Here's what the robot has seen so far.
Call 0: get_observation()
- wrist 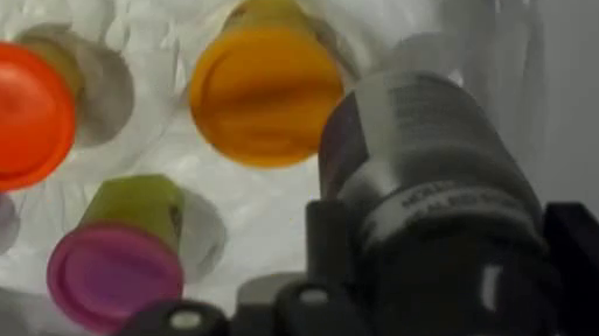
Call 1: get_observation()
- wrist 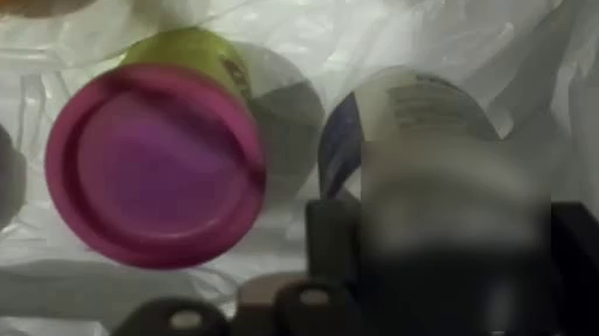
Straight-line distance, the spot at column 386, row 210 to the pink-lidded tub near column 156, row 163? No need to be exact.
A straight line from the spot at column 386, row 210 to the pink-lidded tub near column 156, row 163 would be 6 centimeters long.
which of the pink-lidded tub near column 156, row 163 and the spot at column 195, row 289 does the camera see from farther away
Comparing the spot at column 195, row 289 and the pink-lidded tub near column 156, row 163, the more distant object is the spot at column 195, row 289.
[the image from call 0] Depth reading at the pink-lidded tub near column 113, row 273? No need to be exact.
The depth at the pink-lidded tub near column 113, row 273 is 32 centimeters.
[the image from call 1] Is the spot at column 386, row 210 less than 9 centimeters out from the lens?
no
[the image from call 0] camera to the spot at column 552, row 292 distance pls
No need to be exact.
The photo places the spot at column 552, row 292 at a depth of 16 centimeters.
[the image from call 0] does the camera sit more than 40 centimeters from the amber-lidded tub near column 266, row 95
no
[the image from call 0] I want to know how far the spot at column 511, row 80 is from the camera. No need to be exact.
The camera is separated from the spot at column 511, row 80 by 29 centimeters.
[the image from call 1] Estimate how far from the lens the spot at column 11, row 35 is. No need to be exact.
The distance from the camera to the spot at column 11, row 35 is 23 centimeters.
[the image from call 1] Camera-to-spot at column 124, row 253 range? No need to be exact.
The distance from the camera to the spot at column 124, row 253 is 20 centimeters.
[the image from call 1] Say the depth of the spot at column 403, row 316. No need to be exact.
The camera sees the spot at column 403, row 316 at a depth of 16 centimeters.
